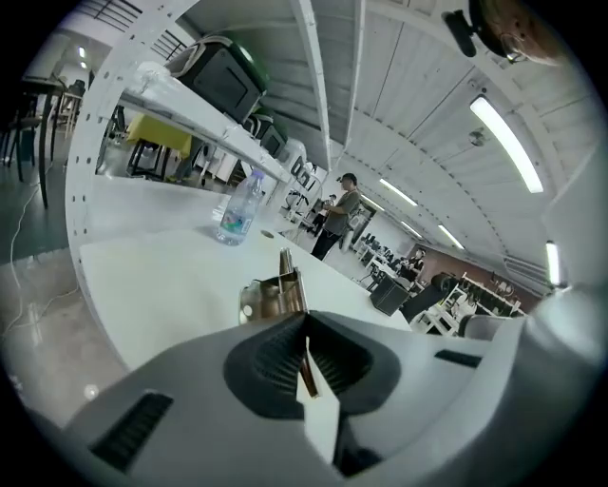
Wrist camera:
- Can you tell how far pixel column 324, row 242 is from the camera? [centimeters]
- 206.5 cm.
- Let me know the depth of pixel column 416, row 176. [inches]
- Roughly 97.3 in from the viewpoint.
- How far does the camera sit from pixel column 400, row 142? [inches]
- Around 75.9 in.
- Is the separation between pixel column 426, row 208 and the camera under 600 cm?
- yep
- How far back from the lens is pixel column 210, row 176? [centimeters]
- Depth: 264.1 cm.
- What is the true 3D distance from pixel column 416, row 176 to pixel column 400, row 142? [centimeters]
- Looks like 97.7 cm.
